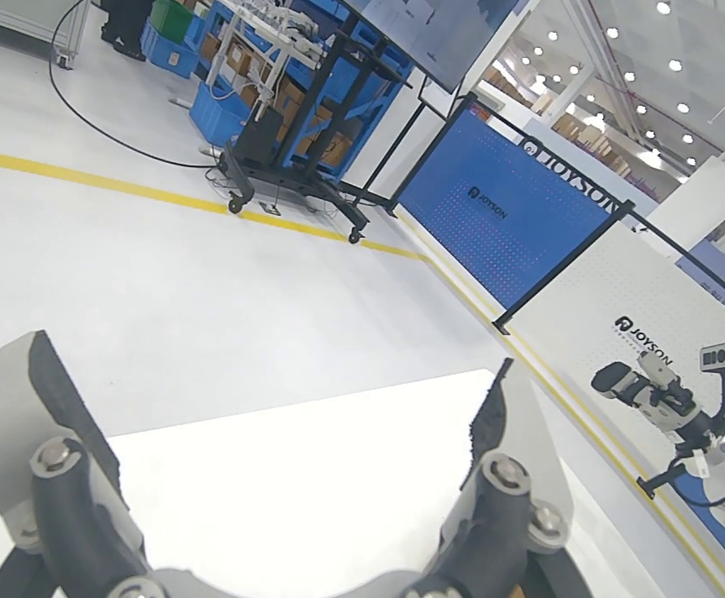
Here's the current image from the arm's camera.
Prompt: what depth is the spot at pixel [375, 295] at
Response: That's 238.2 cm.

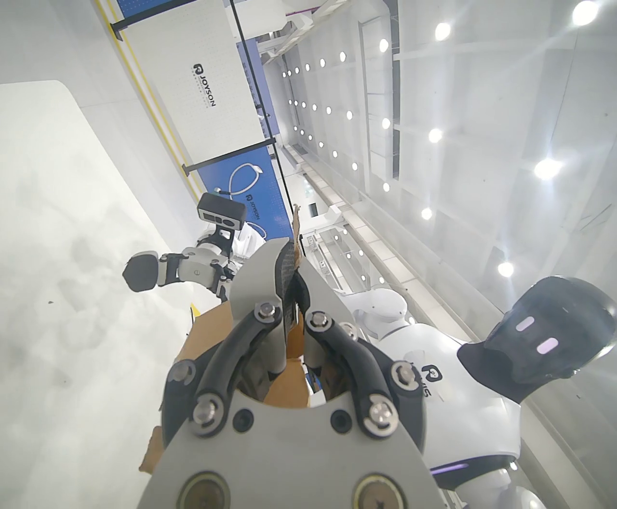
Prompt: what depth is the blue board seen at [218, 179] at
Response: That's 297.2 cm.

